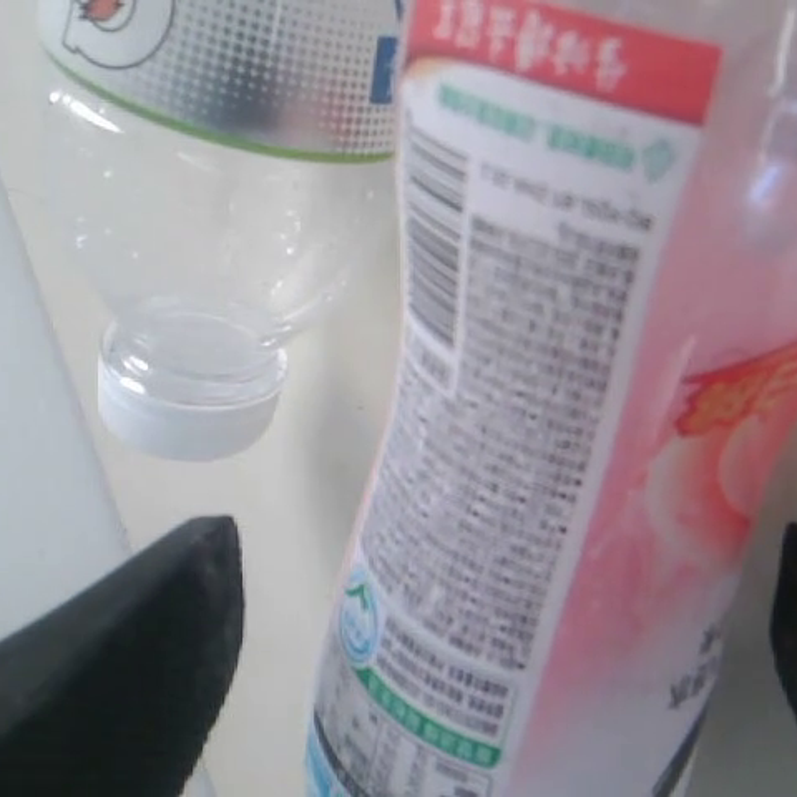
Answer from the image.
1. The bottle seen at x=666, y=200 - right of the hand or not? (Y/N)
Y
